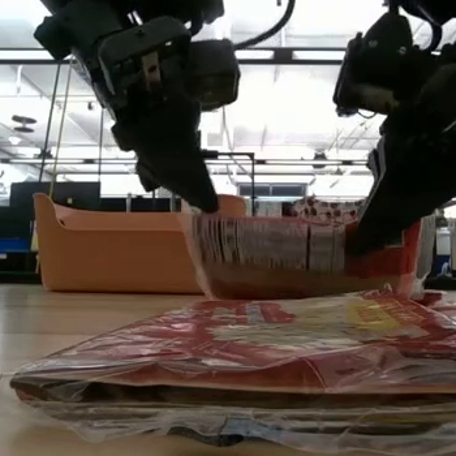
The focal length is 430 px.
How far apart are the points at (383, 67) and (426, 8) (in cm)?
6.0
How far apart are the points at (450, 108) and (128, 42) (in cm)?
17.7
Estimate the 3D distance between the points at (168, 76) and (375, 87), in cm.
14.8
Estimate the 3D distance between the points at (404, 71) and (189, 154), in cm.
15.2
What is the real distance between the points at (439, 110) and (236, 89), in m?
0.193
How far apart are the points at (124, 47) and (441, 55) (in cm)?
19.6
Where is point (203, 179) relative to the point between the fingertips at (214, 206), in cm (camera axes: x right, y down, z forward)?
-0.7, -2.0, -0.7
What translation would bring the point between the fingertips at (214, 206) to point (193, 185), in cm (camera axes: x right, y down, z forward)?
-1.5, -1.5, -0.9
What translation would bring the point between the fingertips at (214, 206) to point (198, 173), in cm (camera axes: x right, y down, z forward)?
-1.1, -2.3, -0.7
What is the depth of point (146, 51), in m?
0.246
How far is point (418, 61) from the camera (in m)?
0.273
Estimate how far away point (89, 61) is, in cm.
32.4
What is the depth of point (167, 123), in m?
0.305
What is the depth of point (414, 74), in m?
0.268
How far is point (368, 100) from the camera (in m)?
0.298
